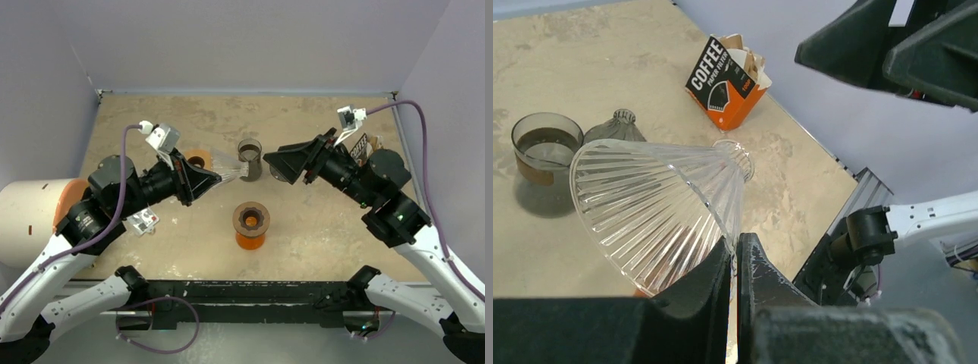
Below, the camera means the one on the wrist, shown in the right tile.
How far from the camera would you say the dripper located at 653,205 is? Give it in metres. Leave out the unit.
0.18
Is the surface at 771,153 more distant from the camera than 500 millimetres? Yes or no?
Yes.
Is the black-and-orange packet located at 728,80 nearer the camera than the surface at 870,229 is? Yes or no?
No.
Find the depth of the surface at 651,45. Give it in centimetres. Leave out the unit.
75
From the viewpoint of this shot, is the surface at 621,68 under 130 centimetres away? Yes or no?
Yes.
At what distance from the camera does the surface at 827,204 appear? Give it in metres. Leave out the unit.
0.71
